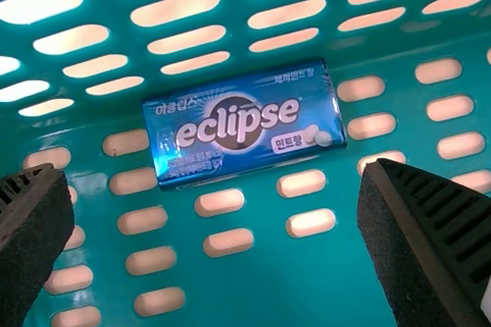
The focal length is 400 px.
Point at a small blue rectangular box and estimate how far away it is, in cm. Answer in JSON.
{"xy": [233, 126], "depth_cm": 15.8}
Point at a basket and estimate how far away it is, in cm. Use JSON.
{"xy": [62, 11], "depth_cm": 10.4}
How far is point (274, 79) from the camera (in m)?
0.160
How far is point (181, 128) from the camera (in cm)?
15.9
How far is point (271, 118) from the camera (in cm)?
15.8
